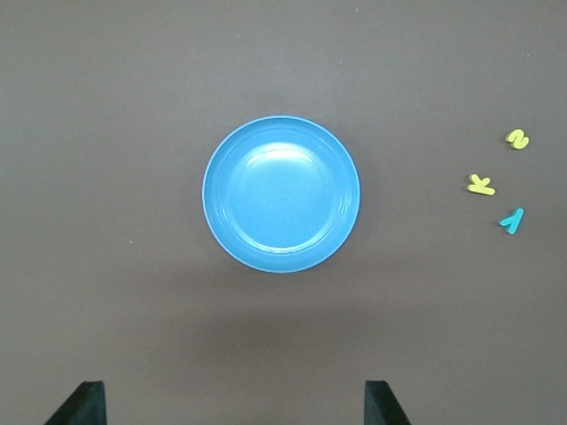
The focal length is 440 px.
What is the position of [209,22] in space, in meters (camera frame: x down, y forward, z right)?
(-0.238, 0.551, -0.093)

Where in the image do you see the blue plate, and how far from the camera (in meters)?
[281, 194], 0.569 meters

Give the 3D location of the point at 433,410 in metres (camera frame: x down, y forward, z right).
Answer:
(0.276, 0.608, 0.208)

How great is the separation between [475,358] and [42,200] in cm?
62.4

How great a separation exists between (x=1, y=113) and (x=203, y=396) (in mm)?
469

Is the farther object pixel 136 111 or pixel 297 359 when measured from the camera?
pixel 297 359

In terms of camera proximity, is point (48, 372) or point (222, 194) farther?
point (48, 372)

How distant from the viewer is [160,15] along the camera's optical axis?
550 mm

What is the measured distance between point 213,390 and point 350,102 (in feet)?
1.42

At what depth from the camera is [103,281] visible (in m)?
0.59

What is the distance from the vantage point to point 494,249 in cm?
58.5

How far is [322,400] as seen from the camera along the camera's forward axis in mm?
606

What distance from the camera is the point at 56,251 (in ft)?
1.91

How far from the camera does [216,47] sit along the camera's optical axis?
555 mm

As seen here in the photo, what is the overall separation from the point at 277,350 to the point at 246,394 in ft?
0.26

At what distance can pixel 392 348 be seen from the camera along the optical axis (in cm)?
59.8

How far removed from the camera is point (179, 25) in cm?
55.1
